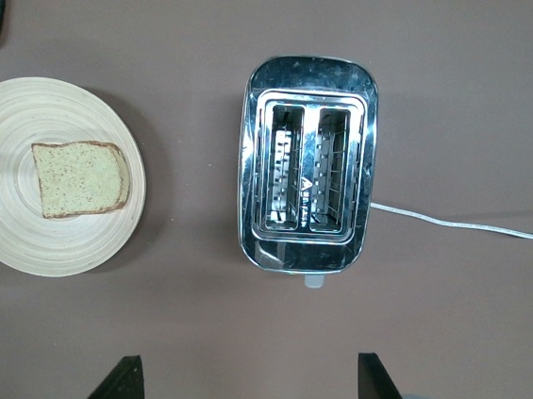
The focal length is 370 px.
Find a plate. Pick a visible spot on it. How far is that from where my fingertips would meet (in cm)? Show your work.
Where the fingertips would meet: at (250, 360), depth ≈ 16.4 cm
Plate: at (20, 112), depth ≈ 54.5 cm
Forward = object depth − fingertip depth = 54.5 − 16.4 = 38.1 cm
Right of the fingertips ≈ -37.3 cm
Down from the fingertips ≈ -23.4 cm
Straight-line distance = √(forward² + right² + down²) = √(38.1² + (-37.3)² + (-23.4)²) = 58.2 cm
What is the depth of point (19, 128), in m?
0.555
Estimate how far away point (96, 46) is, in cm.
55.8
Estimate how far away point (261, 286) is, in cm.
62.3
